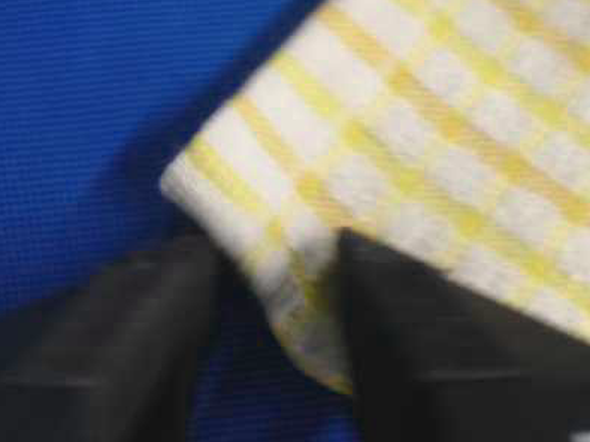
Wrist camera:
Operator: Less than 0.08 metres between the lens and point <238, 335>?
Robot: No
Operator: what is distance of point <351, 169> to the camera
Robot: 0.168 metres
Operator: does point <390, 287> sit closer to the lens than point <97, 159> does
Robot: Yes
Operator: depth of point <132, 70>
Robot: 0.174 metres
